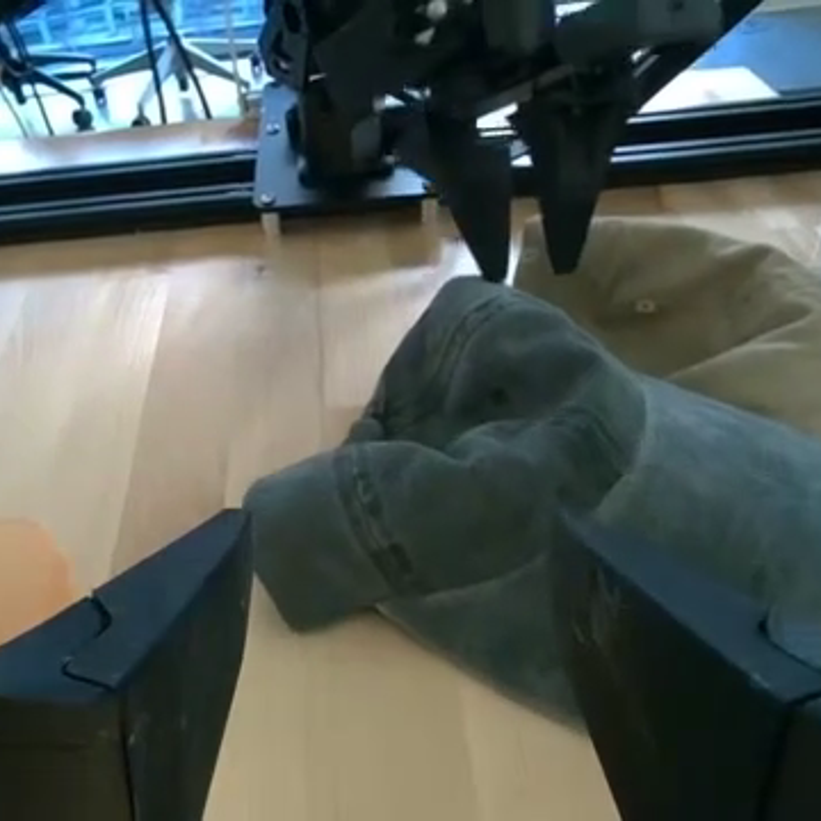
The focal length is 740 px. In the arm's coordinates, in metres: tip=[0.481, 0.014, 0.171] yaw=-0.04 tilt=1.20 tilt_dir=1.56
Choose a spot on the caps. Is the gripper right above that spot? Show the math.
Caps: at (587, 459)
Spot straight below the gripper: below the image
Gap right in the image ≈ 0.073 m
Gap up in the image ≈ 0.108 m
Image right, in the arm's axes = (cos(yaw), sin(yaw)) = (cos(-0.04), sin(-0.04)) = (0.999, -0.040)
Image up, in the arm's axes = (-sin(yaw), cos(yaw)) = (0.040, 0.999)
Move = gap right × image right + gap up × image up = 0.073 × (0.999, -0.040) + 0.108 × (0.040, 0.999) = (0.077, 0.105) m
Goal = tip + move = (0.481, 0.014) + (0.077, 0.105) = (0.558, 0.119) m
Distance to move = √(0.077² + 0.105²) = 0.130 m
Lined up (within 0.02 m)? 0.130 ≥ 0.02, so no
